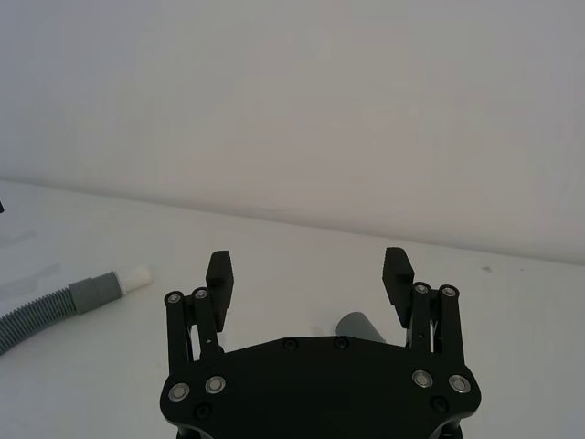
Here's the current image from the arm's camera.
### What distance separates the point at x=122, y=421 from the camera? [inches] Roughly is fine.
9 in.

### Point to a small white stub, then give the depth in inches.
x=137, y=273, 14 in

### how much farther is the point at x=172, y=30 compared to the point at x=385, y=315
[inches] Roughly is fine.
2 in.

